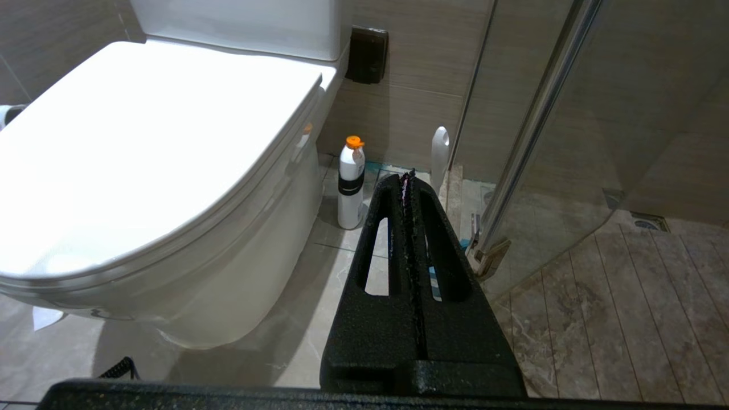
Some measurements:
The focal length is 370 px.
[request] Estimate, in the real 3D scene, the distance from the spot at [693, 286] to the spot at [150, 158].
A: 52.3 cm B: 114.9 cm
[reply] B: 114.9 cm
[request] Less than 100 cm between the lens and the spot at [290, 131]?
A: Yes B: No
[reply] A: Yes
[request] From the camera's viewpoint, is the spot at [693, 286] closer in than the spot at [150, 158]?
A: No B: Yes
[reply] A: No
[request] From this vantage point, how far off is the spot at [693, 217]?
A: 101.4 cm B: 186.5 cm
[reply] A: 101.4 cm
